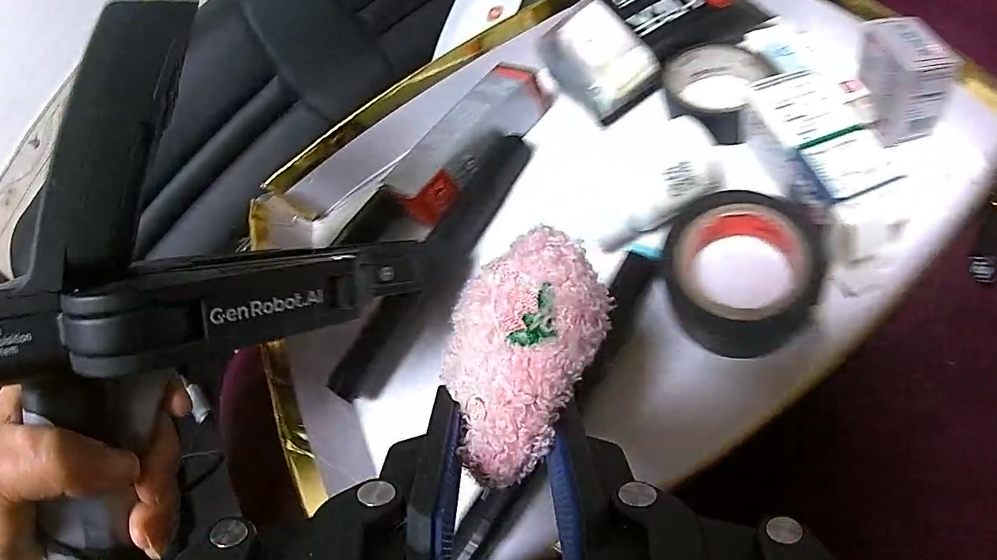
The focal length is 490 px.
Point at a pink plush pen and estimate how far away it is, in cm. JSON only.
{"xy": [526, 353], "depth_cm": 9.9}
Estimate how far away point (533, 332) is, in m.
0.100
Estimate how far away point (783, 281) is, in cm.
14.8
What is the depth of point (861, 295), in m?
0.138
